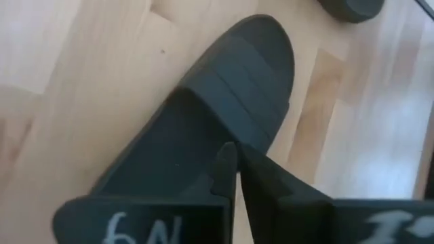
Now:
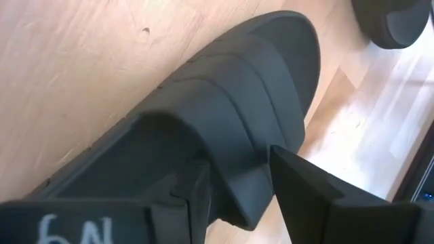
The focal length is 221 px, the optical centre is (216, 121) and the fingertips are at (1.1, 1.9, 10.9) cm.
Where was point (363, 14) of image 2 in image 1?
[326, 3]
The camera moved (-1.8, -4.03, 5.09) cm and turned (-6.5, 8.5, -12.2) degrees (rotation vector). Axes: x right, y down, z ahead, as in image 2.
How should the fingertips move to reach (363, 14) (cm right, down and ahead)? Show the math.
In image 1: (326, 3)
Lens distortion: small
Without the rotation = (326, 3) rotated by (6.5, -8.5, 12.2) degrees = (317, 2)
Disparity in x = 317 − 363 = -46 px
Pixels from centre = 317 − 216 = 101 px
Depth = (focal length × move right − pixels from centre × move ahead) ÷ disparity = (221 × (-1.8) − 101 × 5.09) ÷ (-46) = (-397.8 − 514.09) ÷ (-46) = -911.89 ÷ (-46) = 19.8 cm
Right of the camera ≈ 13.3 cm
Down from the camera ≈ -9.7 cm
From the fingertips = (right, down, depth) − fingertips = (13.3, -9.7, 19.8) − (1.1, 1.9, 10.9) = (12.2, -11.6, 8.9) cm
Would the fingertips close on that exact spot? no
